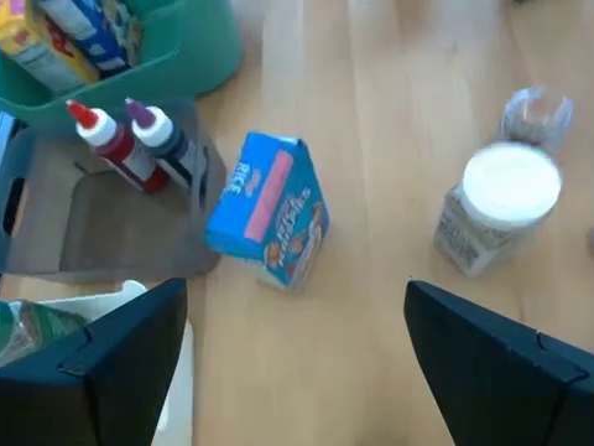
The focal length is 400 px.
TCP to the brown bin at (111, 223) along tool axis = 286 mm
sideways alignment to the blue box at (269, 212) = 4 mm left
L/R offset from the fingertips to the brown bin at (111, 223) = 159 mm left
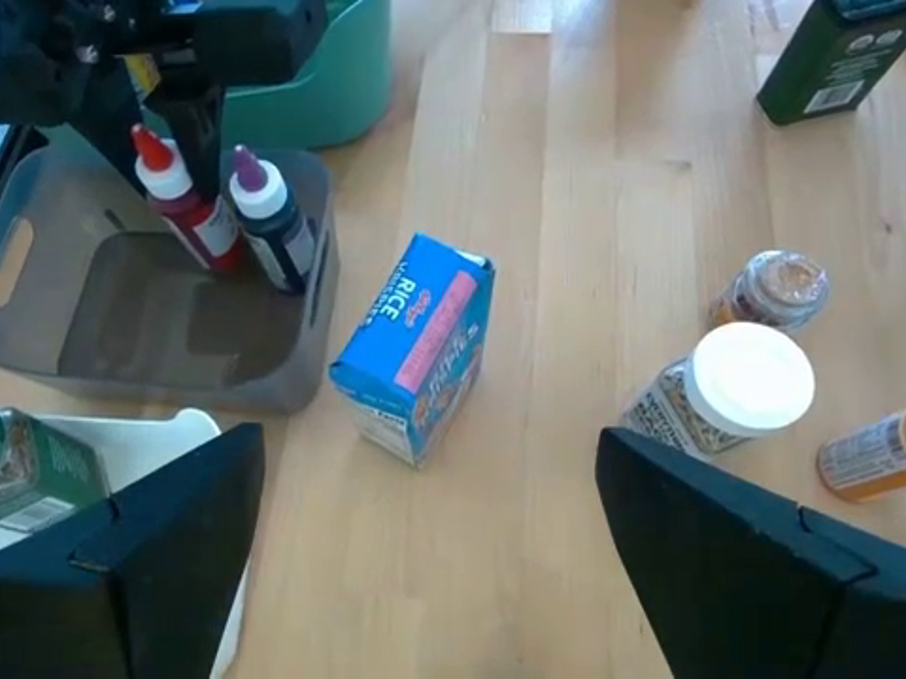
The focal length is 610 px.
TCP to the blue rice box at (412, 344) along tool axis = 129 mm
